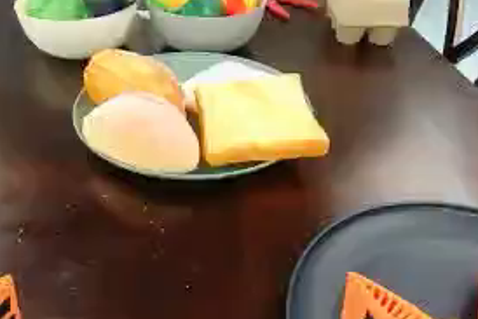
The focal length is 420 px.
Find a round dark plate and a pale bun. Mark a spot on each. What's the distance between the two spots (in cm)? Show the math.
Round dark plate: at (426, 250), depth ≈ 31.5 cm
Pale bun: at (135, 128), depth ≈ 36.4 cm
Offset in the image plane ≈ 24.9 cm
Depth offset = 36.4 − 31.5 = 4.9 cm
Distance = √(offset in the image plane² + depth offset²) = √(24.9² + 4.9²) = 25.4 cm
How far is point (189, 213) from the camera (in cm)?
35.5
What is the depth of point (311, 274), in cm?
28.9
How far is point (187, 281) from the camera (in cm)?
30.2
